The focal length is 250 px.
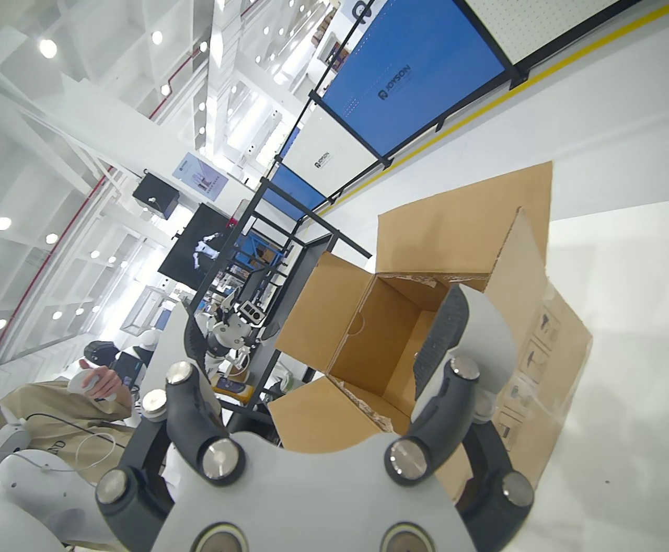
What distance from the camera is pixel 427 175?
215.0 cm

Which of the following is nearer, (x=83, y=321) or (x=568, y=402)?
(x=568, y=402)

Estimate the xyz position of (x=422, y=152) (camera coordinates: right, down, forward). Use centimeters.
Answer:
(92.8, -121.3, 245.7)

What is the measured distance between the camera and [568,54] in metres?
1.426

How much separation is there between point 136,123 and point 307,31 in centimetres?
412.6

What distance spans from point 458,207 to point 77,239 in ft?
17.183

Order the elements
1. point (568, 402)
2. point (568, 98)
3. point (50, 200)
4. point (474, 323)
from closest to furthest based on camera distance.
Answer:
point (474, 323)
point (568, 402)
point (568, 98)
point (50, 200)

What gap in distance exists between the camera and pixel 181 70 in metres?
3.973

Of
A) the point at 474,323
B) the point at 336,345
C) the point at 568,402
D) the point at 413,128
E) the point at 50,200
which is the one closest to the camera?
the point at 474,323

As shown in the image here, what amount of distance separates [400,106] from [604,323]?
2.697 m

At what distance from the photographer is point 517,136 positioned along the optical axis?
59.03 inches

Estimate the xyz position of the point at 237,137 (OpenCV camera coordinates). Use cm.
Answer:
(-187.9, -282.3, 506.4)

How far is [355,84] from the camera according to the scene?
2366mm

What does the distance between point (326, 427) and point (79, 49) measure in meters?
4.557

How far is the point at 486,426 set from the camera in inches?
3.03

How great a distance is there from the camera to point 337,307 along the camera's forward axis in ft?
1.698

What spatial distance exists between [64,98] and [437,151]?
428.1 centimetres

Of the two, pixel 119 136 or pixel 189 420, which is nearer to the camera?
pixel 189 420

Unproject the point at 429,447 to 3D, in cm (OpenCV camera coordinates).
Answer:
(2.5, 4.2, 6.1)

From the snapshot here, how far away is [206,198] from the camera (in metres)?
3.430

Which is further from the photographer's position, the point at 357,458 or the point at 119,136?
the point at 119,136

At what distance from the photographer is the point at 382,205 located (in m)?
2.567

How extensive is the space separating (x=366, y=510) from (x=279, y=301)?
3.703ft
